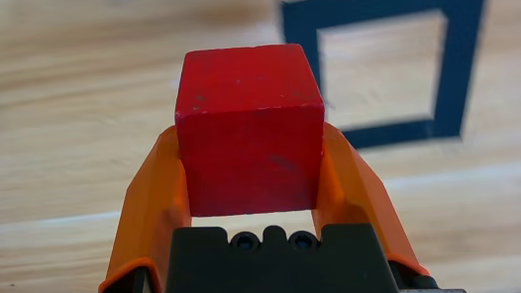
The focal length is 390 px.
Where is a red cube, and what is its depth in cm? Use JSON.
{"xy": [249, 127], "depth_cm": 11.1}
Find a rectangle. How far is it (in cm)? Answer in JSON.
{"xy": [384, 59], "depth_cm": 20.9}
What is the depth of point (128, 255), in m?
0.088
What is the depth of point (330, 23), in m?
0.199
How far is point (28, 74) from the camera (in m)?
0.218
